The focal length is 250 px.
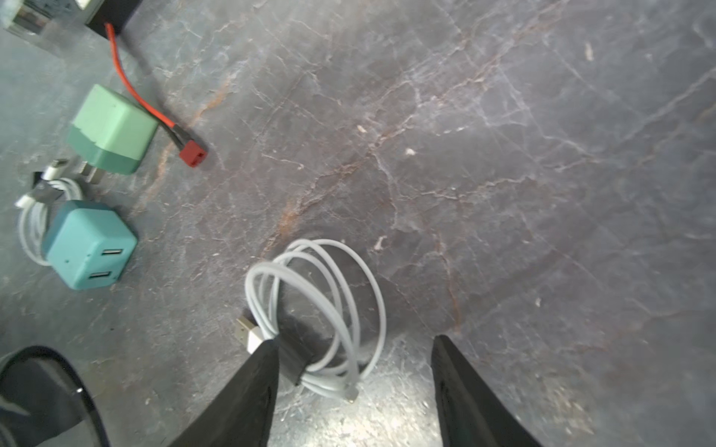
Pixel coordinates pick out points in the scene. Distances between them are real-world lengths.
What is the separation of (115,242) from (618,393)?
27.7 centimetres

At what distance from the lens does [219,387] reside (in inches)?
5.93

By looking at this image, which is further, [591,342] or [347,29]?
[347,29]

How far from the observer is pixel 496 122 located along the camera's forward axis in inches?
4.73

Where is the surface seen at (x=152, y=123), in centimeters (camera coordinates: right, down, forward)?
(-14.5, -6.3, 18.1)

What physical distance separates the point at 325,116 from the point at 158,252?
0.146 meters

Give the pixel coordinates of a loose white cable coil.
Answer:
[317, 309]

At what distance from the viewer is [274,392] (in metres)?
0.083

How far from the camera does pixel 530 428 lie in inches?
4.12

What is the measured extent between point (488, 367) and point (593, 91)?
0.402 ft

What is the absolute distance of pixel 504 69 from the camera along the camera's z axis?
121 millimetres

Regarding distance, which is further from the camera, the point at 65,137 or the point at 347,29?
the point at 65,137

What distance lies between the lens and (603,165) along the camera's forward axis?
10.6 cm

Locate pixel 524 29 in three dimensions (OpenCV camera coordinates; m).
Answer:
(0.083, -0.084, 0.121)

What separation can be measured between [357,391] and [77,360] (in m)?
0.221

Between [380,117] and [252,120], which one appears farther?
[252,120]

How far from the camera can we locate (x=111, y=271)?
176 mm

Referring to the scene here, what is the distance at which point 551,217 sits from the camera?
0.360 feet
